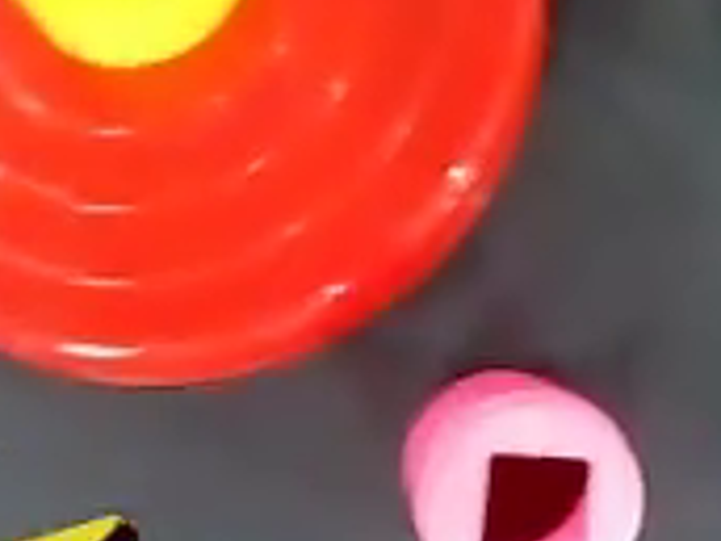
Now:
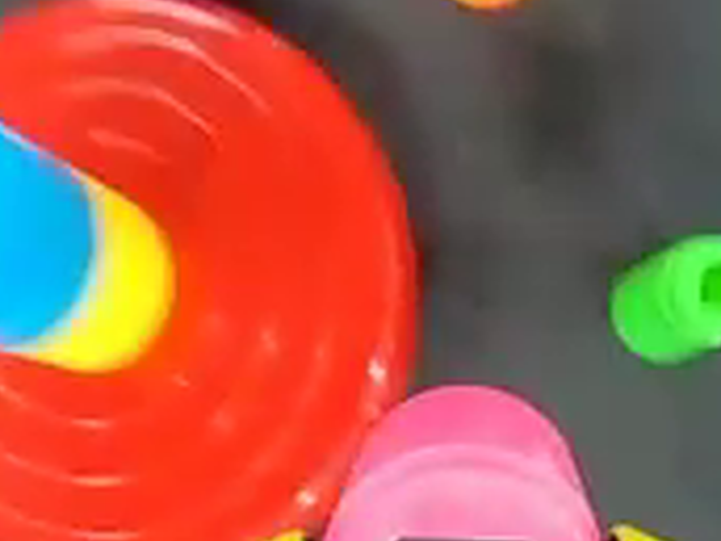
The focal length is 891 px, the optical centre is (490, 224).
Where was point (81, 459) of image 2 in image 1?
[93, 182]
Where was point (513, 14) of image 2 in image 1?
out of view
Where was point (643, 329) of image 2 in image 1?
out of view
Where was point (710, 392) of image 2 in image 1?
out of view
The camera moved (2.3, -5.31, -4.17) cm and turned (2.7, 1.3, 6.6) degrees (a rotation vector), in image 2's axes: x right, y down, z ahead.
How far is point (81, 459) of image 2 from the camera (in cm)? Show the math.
Match in image 1: (93, 182)
Lens distortion: too large to triangulate
Estimated depth ≈ 20.6 cm
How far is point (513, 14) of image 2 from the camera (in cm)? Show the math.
Match in image 1: out of view, so can't triangulate
Estimated depth ≈ 26.3 cm
